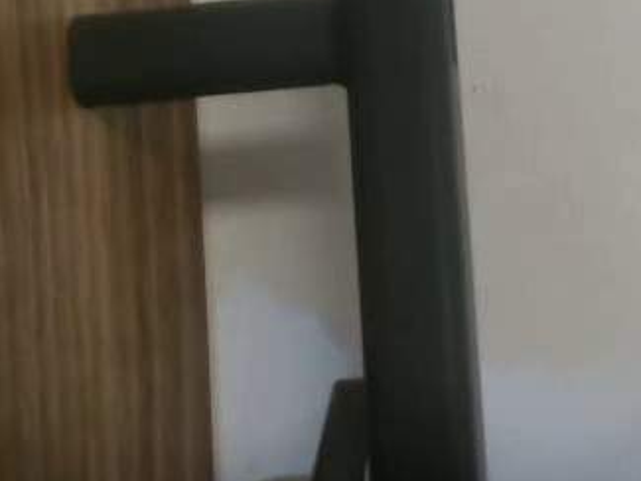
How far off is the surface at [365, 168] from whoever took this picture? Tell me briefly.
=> About 155 millimeters from the camera.
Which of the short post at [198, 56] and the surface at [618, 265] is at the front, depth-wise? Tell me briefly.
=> The nearer one is the short post at [198, 56].
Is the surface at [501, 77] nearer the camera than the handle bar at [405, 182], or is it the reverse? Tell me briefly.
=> That's the handle bar at [405, 182].
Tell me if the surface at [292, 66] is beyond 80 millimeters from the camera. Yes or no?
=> Yes.
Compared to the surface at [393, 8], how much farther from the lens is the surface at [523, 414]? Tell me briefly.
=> It's 68 millimeters farther away.
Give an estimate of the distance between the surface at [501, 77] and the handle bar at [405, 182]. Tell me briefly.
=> Somewhere around 83 millimeters.
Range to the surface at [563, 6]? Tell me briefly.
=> Close to 226 millimeters.
